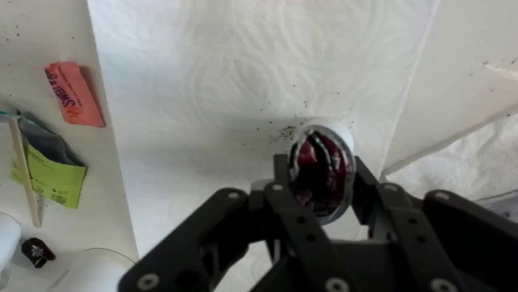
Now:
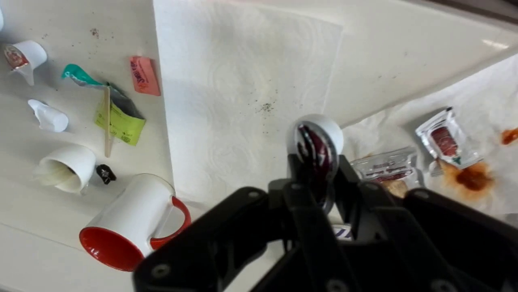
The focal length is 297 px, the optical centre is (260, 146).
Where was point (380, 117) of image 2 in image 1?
[483, 137]
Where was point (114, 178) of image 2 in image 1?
[52, 257]
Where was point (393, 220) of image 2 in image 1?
on the gripper
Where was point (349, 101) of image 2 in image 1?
[431, 113]
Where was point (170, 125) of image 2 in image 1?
[129, 173]
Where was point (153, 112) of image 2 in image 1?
[98, 154]
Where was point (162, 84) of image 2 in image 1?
[109, 105]
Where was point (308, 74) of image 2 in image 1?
[362, 69]
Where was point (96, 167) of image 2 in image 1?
[22, 242]
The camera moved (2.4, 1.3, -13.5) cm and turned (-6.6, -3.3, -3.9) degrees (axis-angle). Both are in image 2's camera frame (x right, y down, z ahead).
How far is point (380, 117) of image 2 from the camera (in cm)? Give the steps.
In image 1: (483, 137)
Lens distortion: small
Corrected for the turn = (483, 137) rotated by (6.6, 3.3, 3.9) degrees = (514, 118)
Shift in x = 514 - 380 = 134 px
Pixels from centre = 514 - 260 = 254 px
Depth = (focal length * move right - pixels from centre * move ahead) / shift = (297 * 2.4 - 254 * (-13.5)) / 134 = (712.8 - (-3429)) / 134 = 4141.8 / 134 = 30.9 cm
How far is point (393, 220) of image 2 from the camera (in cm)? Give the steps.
In image 1: it moves with the camera, so can't triangulate
Depth by eye ≈ 9.8 cm
